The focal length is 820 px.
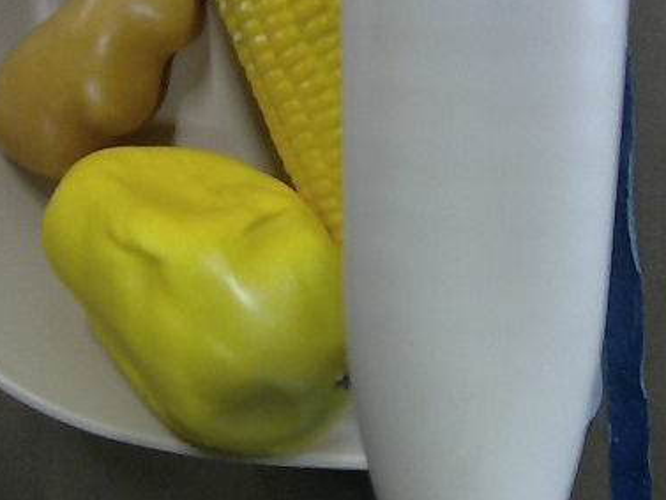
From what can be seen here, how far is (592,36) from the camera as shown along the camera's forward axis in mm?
97

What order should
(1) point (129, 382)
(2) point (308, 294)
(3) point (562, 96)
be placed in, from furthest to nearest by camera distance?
(1) point (129, 382), (2) point (308, 294), (3) point (562, 96)

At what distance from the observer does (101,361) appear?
20.9 centimetres

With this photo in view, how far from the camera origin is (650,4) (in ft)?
0.636

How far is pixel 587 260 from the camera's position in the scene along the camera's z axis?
0.331ft

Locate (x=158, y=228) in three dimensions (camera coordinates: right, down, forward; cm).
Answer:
(-3.6, -0.4, 17.0)

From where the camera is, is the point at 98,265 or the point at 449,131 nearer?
the point at 449,131

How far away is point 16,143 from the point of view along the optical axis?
0.222 metres

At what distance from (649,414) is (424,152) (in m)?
0.130

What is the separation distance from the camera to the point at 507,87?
9.6 centimetres

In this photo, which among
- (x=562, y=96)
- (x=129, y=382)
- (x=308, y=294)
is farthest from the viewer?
(x=129, y=382)

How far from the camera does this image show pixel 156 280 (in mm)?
167

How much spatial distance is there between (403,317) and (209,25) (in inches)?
5.87

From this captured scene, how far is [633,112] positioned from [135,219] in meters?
0.120

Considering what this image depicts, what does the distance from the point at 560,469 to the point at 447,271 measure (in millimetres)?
31

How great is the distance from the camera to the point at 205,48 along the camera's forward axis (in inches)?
9.07

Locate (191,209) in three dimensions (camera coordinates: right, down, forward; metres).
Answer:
(-0.030, -0.009, 0.176)

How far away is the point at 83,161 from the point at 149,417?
0.062 m

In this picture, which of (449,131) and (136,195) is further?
(136,195)

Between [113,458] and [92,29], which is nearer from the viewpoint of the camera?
[92,29]

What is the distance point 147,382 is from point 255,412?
25 millimetres

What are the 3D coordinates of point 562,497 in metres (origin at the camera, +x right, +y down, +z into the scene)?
(0.031, 0.033, 0.107)

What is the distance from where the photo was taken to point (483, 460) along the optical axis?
102mm
